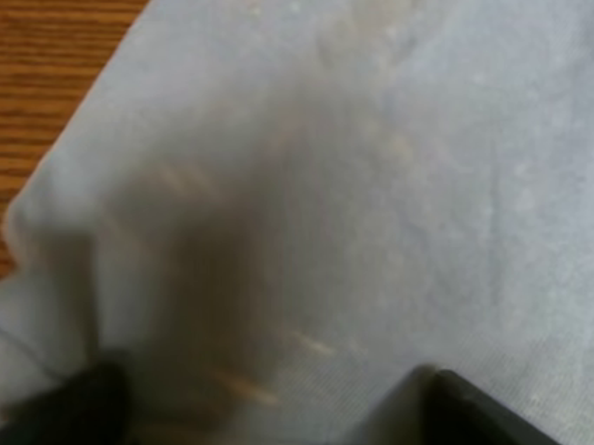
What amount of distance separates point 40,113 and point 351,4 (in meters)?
0.078

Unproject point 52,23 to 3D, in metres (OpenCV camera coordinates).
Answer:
(-0.059, -0.048, 0.107)

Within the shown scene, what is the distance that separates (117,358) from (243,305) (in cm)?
3.0

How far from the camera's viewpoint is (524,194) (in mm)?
107

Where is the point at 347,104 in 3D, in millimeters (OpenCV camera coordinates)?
(12, -28, 108)

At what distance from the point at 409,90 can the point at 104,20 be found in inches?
2.93

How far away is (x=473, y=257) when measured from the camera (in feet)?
0.344

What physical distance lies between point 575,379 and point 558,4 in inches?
3.49

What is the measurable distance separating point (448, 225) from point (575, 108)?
4.2 cm

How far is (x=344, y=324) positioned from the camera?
0.332 feet

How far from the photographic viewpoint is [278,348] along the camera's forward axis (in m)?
0.100

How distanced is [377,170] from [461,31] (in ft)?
0.132

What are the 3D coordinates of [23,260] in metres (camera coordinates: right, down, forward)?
(-0.061, 0.008, 0.099)

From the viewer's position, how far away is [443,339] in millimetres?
102

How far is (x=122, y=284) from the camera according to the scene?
0.099 metres

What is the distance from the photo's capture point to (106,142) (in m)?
0.103

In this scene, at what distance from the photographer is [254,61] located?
10.8cm

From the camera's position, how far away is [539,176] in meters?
0.108
